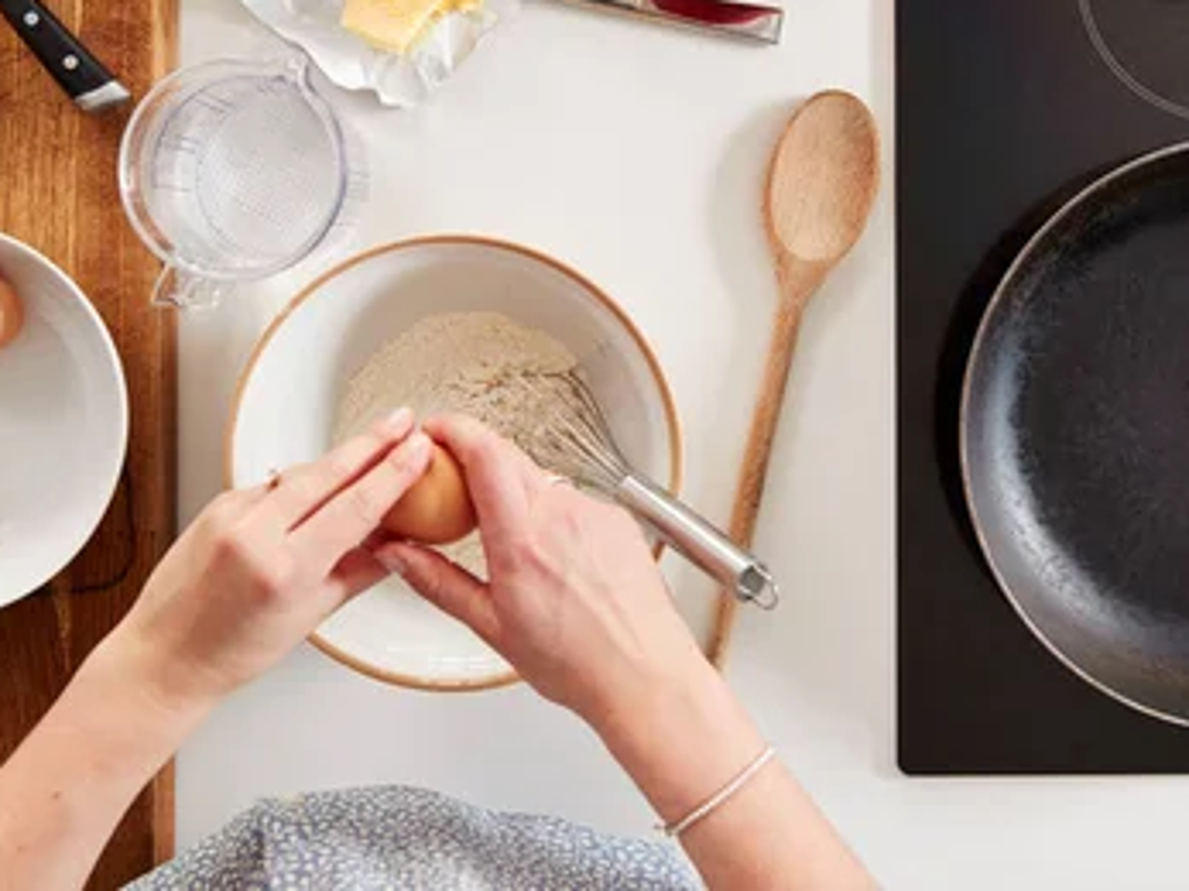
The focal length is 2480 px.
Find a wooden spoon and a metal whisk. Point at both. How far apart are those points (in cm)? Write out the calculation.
Wooden spoon: at (800, 265), depth ≈ 119.1 cm
Metal whisk: at (615, 481), depth ≈ 113.9 cm
Gap in the image plane ≈ 13.2 cm
Depth gap = 119.1 - 113.9 = 5.2 cm
Distance = √(gap in the image plane² + depth gap²) = √(13.2² + 5.2²) = 14.2 cm
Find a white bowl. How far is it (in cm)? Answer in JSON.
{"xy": [371, 323], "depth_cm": 118.5}
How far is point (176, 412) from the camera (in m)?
1.201
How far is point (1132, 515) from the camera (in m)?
1.211
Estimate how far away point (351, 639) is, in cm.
116.2
